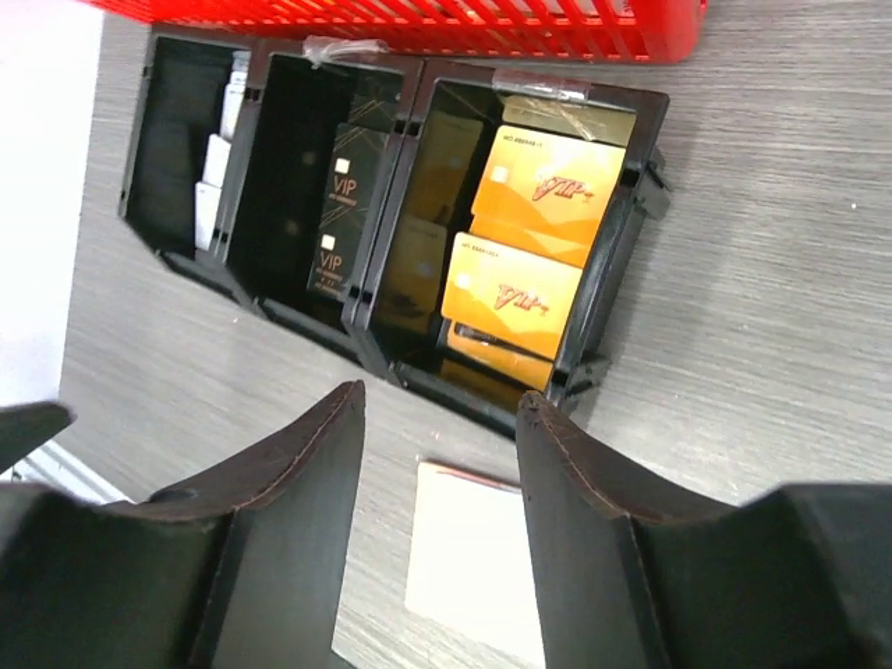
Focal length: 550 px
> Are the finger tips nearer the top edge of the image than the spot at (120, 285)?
No.
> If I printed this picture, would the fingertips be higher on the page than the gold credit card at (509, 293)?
No.
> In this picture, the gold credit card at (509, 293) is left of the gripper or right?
From what I can see, right.
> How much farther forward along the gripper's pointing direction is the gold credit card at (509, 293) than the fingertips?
13.8 centimetres from the fingertips.
